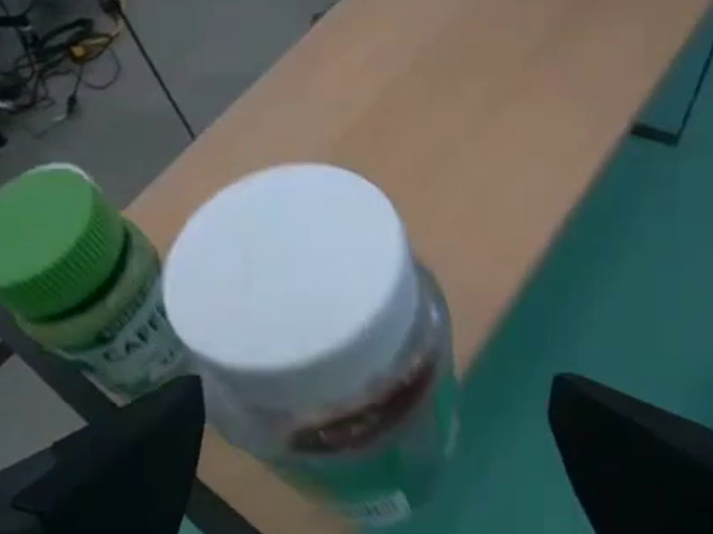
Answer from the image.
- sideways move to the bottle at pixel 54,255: Left: 8.5 centimeters
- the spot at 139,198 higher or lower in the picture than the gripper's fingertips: Higher
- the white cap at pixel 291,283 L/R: Left
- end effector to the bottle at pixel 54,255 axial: 4.9 centimeters
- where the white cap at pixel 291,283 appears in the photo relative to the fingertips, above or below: Above
